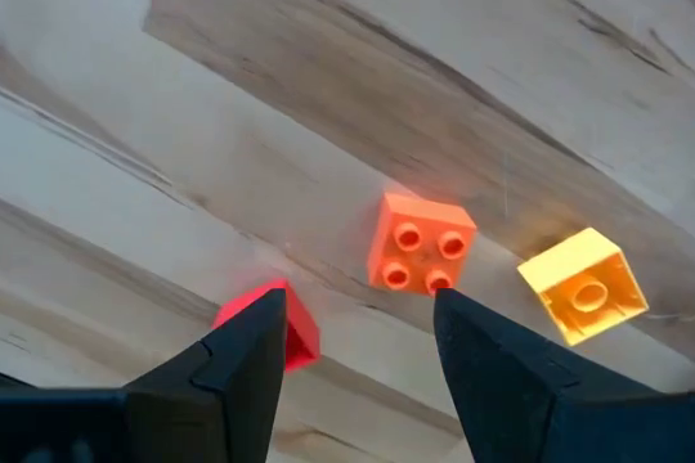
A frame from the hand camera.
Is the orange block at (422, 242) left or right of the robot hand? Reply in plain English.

Right, judging by the image.

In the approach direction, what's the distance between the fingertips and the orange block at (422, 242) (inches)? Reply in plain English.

The orange block at (422, 242): 1.7 inches.

